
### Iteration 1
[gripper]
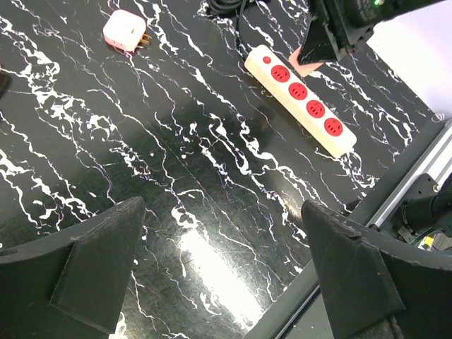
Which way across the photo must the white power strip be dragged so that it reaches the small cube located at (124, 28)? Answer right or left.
Left
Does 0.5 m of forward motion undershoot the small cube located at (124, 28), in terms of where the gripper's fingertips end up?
No

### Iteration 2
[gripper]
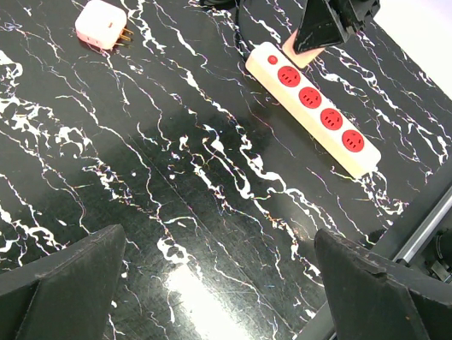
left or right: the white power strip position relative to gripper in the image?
Right
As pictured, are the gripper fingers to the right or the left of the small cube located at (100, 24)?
Right

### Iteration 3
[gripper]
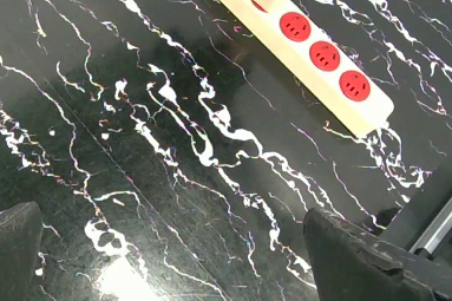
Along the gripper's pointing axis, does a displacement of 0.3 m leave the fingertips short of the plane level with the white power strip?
Yes
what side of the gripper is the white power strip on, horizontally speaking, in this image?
Right
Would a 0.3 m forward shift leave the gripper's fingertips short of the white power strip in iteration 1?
Yes
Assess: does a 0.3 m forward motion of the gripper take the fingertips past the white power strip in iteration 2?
No
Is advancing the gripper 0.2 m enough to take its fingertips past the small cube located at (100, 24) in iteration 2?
No
